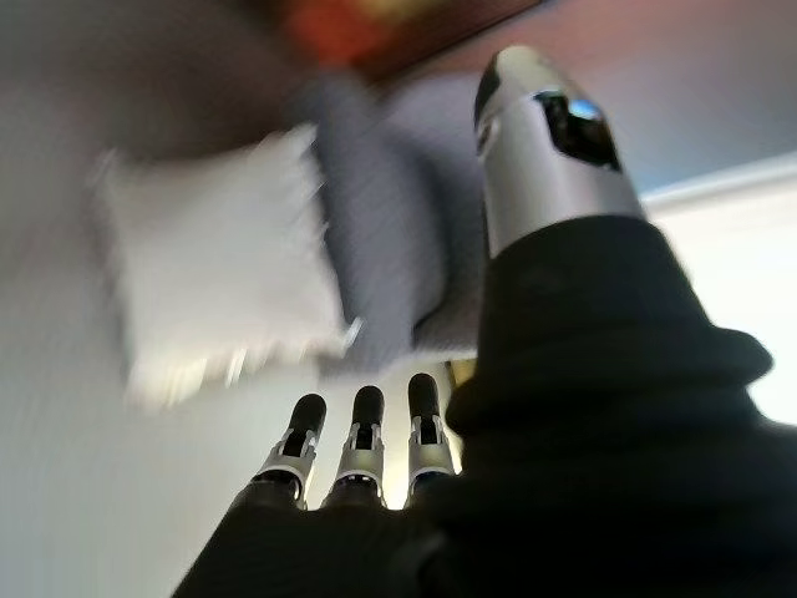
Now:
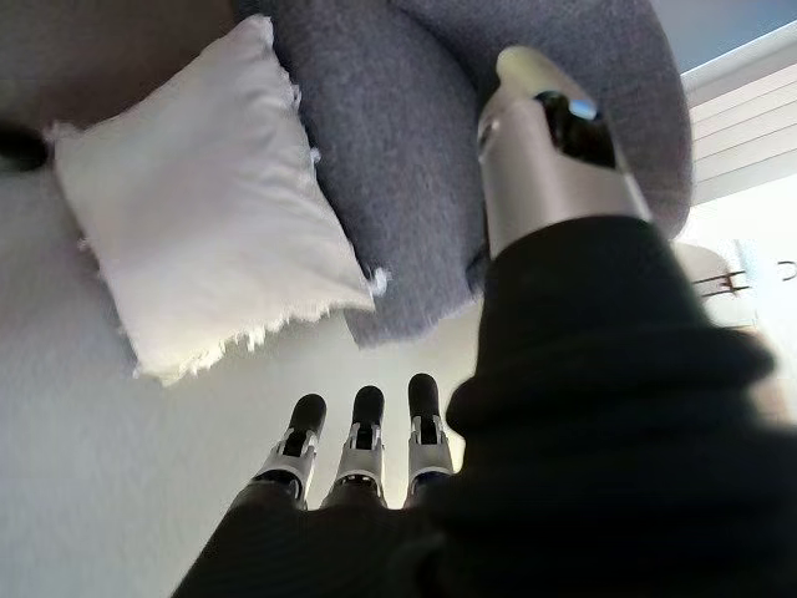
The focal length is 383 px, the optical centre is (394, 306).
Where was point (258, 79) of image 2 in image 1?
[296, 168]
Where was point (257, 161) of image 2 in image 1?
[282, 225]
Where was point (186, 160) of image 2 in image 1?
[226, 211]
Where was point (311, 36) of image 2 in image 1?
[341, 148]
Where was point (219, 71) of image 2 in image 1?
[268, 156]
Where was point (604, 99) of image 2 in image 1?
hidden
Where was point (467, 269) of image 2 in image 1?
[414, 329]
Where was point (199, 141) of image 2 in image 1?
[241, 201]
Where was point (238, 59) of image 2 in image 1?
[284, 151]
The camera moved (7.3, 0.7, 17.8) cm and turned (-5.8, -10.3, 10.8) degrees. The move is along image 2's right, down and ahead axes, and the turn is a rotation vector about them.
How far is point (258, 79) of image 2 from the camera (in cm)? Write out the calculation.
In image 1: (296, 168)
Lens distortion: small
With the camera's turn undone = (296, 168) rotated by (5.8, 10.3, -10.8) degrees = (337, 143)
Disparity in x = 337 - 258 = 79 px
Pixels from centre = 337 - 394 = -57 px
Depth = (focal length * move right - pixels from centre * move ahead) / disparity = (383 * 7.3 - (-57) * 17.8) / 79 = (2795.9 - (-1014.6)) / 79 = 3810.5 / 79 = 48.2 cm
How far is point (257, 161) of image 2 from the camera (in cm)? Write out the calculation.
In image 1: (282, 225)
Lens distortion: small
With the camera's turn undone = (282, 225) rotated by (5.8, 10.3, -10.8) degrees = (335, 204)
Disparity in x = 335 - 257 = 78 px
Pixels from centre = 335 - 394 = -59 px
Depth = (focal length * move right - pixels from centre * move ahead) / disparity = (383 * 7.3 - (-59) * 17.8) / 78 = (2795.9 - (-1050.2)) / 78 = 3846.1 / 78 = 49.3 cm
